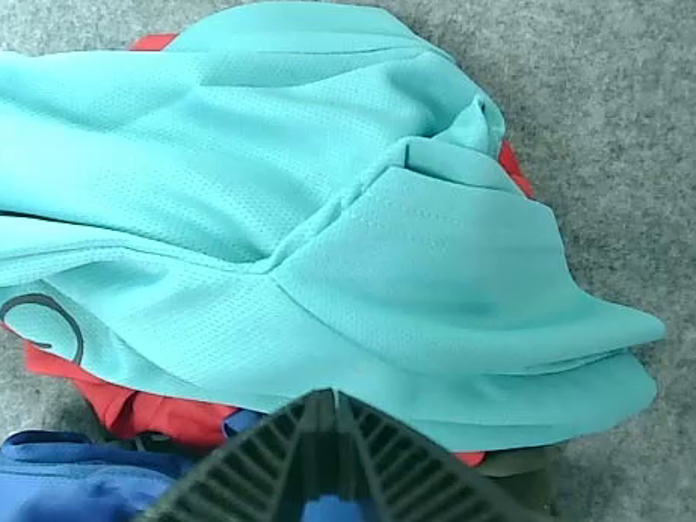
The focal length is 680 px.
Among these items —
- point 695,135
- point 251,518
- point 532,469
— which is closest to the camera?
point 251,518

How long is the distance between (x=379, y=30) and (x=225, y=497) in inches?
7.12

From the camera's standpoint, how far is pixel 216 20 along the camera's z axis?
226mm

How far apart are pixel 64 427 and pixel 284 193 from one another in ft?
0.533

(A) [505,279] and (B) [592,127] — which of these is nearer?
(A) [505,279]

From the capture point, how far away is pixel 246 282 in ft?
0.560

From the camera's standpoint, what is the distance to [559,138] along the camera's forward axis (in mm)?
269

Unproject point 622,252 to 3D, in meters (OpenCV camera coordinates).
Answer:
(0.108, -0.003, 0.264)

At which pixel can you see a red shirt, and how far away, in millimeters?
(138, 411), 245 millimeters

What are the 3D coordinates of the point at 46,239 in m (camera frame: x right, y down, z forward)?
(-0.076, -0.005, 0.177)

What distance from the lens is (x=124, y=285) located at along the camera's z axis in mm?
180

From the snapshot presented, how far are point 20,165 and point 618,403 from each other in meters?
0.193

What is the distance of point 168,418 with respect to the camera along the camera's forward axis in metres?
0.241

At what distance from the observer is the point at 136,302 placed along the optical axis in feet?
0.588

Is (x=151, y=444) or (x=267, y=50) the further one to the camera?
(x=151, y=444)

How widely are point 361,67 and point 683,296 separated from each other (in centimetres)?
15.3

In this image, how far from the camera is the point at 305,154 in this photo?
0.641ft

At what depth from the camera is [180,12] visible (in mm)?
290

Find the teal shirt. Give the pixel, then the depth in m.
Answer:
(274,233), 0.179 m
